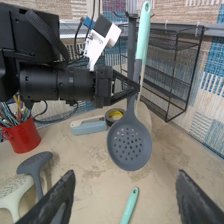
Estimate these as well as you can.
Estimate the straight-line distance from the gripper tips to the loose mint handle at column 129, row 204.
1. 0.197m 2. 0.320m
2
